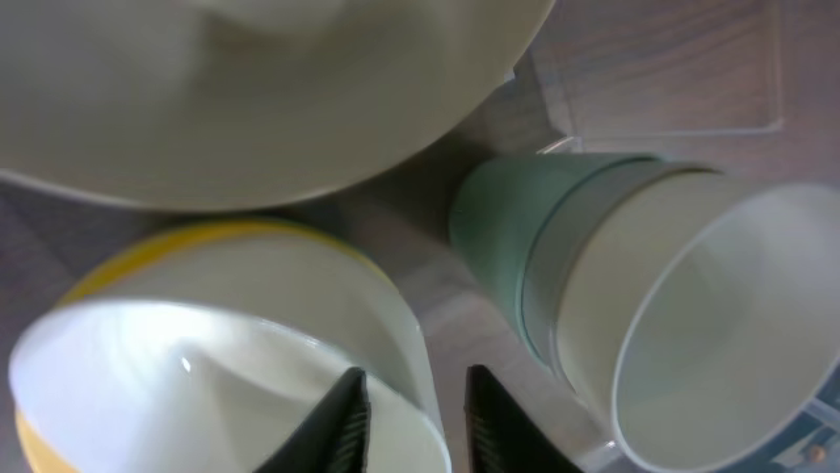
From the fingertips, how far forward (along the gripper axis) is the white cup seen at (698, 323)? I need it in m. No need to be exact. 0.04
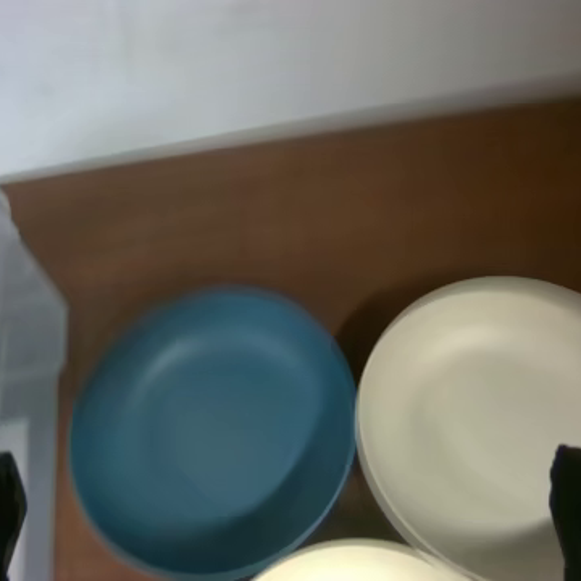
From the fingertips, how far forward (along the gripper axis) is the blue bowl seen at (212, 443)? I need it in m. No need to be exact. 0.24
